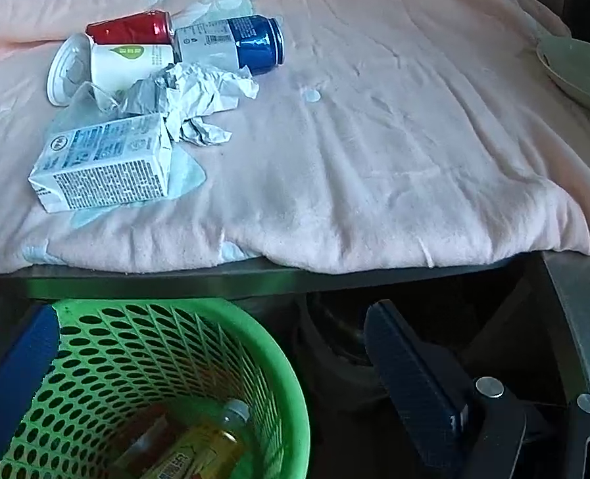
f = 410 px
Locate a pink fleece cloth and estimate the distance from the camera (meters). Not visible? Then just say None.
=> <374, 142>, 0.338 meters
Does this frame include the white milk carton?
=> yes
